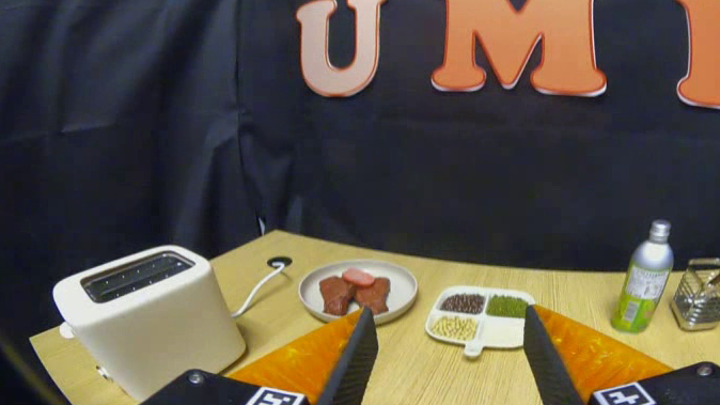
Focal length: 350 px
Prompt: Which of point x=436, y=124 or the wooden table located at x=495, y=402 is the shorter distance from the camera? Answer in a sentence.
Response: The nearer one is the wooden table located at x=495, y=402.

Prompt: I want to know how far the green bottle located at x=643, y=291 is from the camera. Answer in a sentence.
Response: It's roughly 323 millimetres from the lens.

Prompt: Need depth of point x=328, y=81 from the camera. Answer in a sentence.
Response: It's about 895 millimetres away.

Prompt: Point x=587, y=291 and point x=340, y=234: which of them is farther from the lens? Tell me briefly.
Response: Point x=340, y=234, by depth.

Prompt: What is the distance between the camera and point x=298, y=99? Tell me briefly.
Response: Approximately 986 millimetres.

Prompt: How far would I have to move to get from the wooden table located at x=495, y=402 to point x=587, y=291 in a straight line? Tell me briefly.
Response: Around 308 millimetres, point to point.

